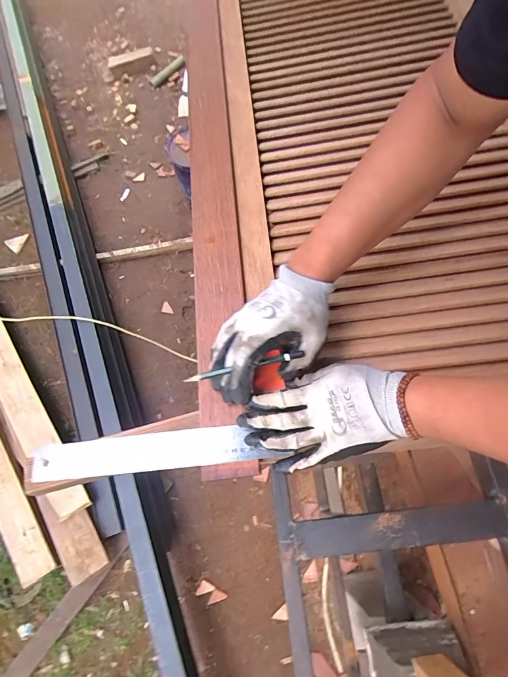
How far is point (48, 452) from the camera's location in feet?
1.380

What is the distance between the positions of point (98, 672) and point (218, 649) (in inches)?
19.28

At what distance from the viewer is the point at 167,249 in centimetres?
220.8

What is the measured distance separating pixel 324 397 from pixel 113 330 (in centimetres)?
154.5

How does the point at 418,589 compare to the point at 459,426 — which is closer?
the point at 459,426

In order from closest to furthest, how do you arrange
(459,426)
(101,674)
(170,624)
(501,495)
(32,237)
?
(459,426) → (501,495) → (170,624) → (101,674) → (32,237)

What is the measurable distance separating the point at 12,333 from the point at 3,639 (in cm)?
140.4

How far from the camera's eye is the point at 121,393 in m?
1.755

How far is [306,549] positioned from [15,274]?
2.305 m

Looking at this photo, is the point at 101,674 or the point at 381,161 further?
the point at 101,674

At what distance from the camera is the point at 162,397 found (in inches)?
71.67

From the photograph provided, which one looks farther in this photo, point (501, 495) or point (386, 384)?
point (501, 495)

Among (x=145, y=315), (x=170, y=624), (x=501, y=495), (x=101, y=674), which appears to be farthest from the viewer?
(x=145, y=315)

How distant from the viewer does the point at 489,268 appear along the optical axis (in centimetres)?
49.3

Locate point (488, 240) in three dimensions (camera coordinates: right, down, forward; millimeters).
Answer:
(315, -129, 511)

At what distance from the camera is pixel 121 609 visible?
1444mm

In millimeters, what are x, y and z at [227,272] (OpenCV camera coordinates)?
(-37, -87, 499)

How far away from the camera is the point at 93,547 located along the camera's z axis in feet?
4.597

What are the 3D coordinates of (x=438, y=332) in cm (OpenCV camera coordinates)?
(22.7, -0.5, 46.0)

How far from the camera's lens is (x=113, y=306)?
81.76 inches

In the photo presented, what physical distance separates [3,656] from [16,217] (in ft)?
7.685

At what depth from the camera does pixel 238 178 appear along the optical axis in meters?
0.583

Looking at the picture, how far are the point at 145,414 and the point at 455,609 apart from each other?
4.665 feet
